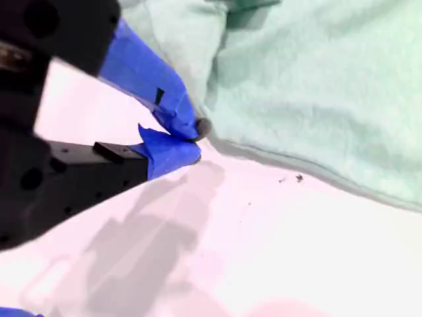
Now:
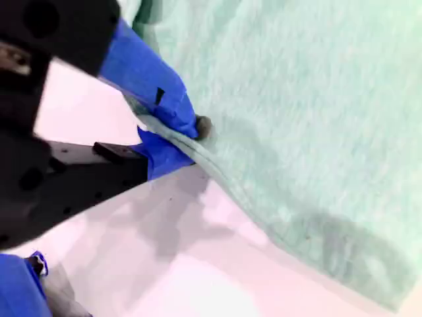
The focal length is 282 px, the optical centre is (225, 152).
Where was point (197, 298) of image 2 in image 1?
out of view
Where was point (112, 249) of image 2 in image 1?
[141, 306]
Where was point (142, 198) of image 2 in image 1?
[175, 249]
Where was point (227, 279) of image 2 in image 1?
out of view
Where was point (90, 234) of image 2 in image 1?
[117, 289]
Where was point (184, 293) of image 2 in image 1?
out of view
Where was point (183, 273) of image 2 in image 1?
out of view
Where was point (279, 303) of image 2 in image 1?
out of view
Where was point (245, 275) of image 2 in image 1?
out of view
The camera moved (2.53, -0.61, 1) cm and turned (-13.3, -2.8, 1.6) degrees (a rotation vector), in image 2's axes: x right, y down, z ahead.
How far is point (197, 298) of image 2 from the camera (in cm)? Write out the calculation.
In image 1: out of view, so can't triangulate
Depth ≈ 12.4 cm
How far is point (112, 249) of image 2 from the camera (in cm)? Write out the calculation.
In image 1: (141, 306)
Lens distortion: too large to triangulate
Depth ≈ 14.4 cm
